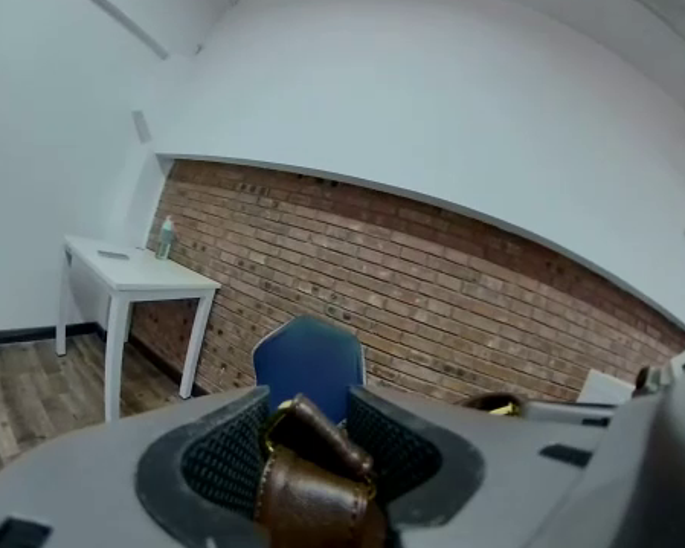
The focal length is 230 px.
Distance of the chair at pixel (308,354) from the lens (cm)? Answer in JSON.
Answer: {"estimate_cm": 83.8}
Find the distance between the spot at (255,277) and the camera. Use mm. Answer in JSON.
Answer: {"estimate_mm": 1106}
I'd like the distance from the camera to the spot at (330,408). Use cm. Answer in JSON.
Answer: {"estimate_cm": 77.8}
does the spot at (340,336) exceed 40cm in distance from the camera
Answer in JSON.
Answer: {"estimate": true}
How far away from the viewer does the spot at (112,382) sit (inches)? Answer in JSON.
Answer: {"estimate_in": 22.9}
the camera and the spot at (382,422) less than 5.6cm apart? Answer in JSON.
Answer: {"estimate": false}
